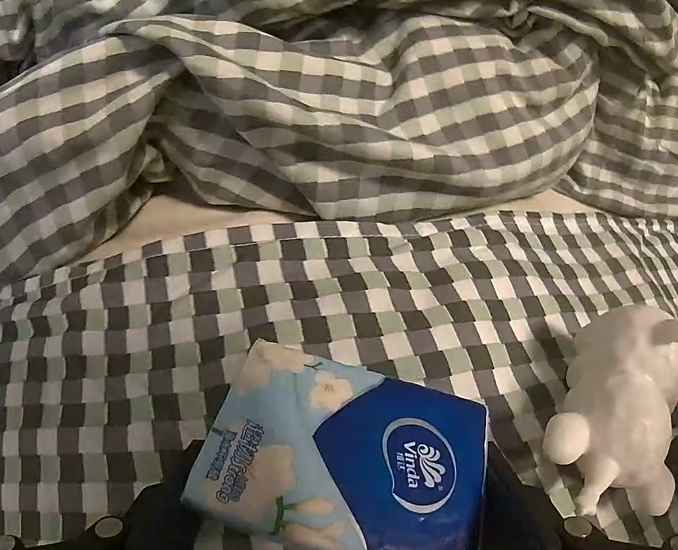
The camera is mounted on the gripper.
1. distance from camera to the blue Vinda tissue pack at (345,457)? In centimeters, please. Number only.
8.9
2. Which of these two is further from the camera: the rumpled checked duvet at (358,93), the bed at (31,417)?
rumpled checked duvet
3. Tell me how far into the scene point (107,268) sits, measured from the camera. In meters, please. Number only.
0.149
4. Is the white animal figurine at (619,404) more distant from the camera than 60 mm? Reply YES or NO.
YES
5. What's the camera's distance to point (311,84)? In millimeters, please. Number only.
159
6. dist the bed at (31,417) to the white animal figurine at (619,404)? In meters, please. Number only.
0.199
